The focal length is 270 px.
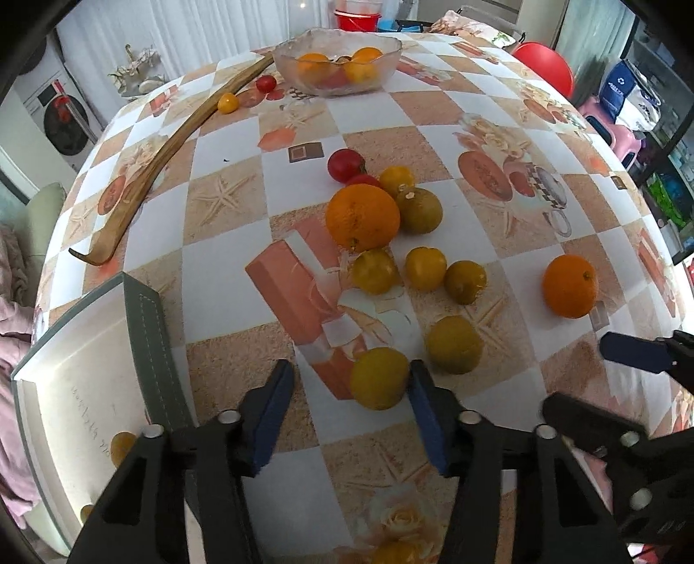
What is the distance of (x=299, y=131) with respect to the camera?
186 mm

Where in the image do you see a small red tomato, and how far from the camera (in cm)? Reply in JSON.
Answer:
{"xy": [266, 83], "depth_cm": 20.3}

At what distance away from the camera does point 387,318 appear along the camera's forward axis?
0.14 meters

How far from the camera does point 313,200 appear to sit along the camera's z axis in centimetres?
16.1

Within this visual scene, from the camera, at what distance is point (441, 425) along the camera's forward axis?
75mm

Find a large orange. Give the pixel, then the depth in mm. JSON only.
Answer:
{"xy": [362, 217], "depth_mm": 120}

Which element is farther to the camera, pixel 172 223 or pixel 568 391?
pixel 172 223

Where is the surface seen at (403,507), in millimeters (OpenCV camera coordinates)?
(27, 107, 102)

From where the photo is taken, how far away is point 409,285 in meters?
0.14

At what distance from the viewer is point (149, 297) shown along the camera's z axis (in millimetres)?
125

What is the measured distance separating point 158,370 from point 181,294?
5.2 centimetres

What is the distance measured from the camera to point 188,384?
12.4 centimetres

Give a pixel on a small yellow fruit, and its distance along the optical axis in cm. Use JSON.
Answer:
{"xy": [378, 378], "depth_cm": 10.4}

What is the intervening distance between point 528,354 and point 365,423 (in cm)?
9.9

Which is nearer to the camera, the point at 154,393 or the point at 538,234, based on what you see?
the point at 154,393

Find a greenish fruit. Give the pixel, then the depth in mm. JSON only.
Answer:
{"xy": [420, 211], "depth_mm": 131}

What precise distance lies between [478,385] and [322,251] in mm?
112

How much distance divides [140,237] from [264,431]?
18.3 cm

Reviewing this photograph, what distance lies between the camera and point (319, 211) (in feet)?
0.52

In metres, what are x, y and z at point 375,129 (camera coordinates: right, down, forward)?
(0.021, -0.135, 0.185)

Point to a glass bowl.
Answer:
[336,65]

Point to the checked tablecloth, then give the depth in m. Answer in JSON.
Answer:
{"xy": [434, 130], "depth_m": 0.186}

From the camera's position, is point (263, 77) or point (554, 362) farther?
point (263, 77)
